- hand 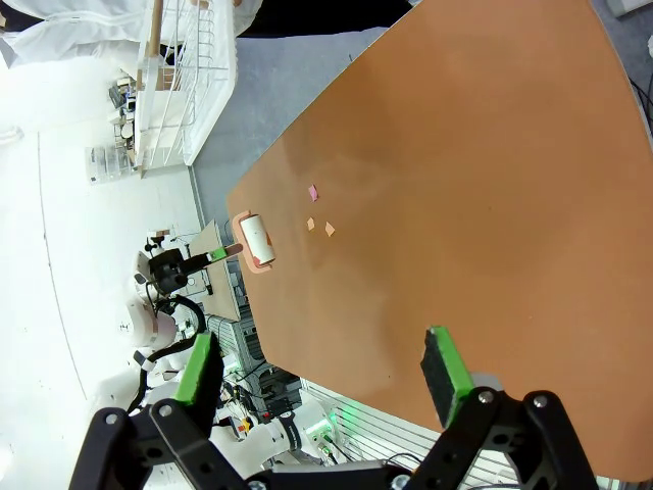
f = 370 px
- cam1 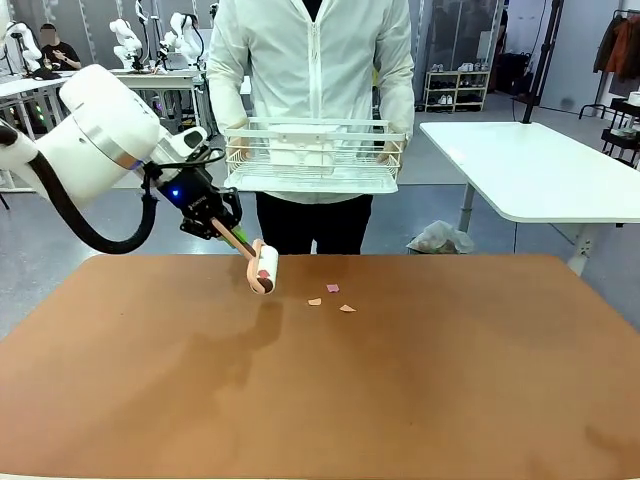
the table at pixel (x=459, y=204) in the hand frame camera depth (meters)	0.4
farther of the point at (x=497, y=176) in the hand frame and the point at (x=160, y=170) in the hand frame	point at (x=160, y=170) in the hand frame
